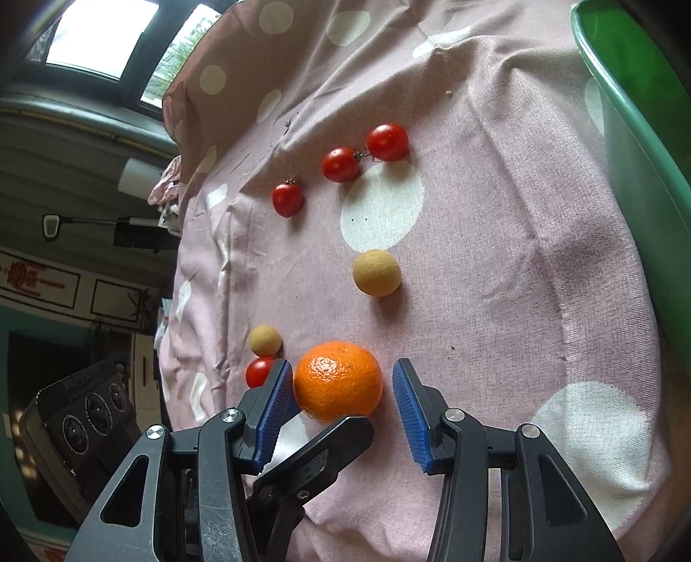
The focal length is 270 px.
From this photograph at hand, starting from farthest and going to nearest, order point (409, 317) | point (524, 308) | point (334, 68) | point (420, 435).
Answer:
point (334, 68)
point (409, 317)
point (524, 308)
point (420, 435)

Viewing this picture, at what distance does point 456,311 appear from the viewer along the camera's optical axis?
122 millimetres

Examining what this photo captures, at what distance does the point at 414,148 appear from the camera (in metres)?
0.16

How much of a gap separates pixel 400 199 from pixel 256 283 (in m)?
0.15

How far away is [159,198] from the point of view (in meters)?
0.58

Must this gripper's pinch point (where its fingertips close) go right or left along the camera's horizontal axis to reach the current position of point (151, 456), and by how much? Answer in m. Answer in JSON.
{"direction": "left", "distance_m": 0.056}

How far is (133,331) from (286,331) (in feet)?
7.60

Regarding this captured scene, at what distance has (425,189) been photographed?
0.487 feet

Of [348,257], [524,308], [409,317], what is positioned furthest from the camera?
[348,257]

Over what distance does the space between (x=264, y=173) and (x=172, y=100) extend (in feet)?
1.50

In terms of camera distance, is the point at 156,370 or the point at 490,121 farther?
the point at 156,370

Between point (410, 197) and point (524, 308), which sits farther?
point (410, 197)

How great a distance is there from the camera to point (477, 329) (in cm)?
11.3

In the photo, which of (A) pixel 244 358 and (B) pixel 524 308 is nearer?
(B) pixel 524 308

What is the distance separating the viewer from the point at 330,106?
19.1cm

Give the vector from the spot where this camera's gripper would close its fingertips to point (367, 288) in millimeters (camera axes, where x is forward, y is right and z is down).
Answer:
(15, 11, -41)

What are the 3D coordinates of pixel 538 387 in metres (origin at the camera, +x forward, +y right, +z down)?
(0.085, 0.081, 0.038)

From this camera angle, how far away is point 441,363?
0.12 m

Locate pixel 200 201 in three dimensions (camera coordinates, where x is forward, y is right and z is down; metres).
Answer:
(0.447, -0.284, -0.187)

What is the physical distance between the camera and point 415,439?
7.7 cm

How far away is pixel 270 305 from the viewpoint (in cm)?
22.8

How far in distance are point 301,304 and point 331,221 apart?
0.07 meters

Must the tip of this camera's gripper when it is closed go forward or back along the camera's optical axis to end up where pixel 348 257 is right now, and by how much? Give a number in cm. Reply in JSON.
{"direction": "forward", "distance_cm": 5.1}

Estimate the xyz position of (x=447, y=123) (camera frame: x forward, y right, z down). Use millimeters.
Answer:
(139, 67, -113)

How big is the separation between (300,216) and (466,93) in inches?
6.65

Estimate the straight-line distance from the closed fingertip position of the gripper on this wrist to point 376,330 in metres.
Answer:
0.03

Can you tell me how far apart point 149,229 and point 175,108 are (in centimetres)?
89.4
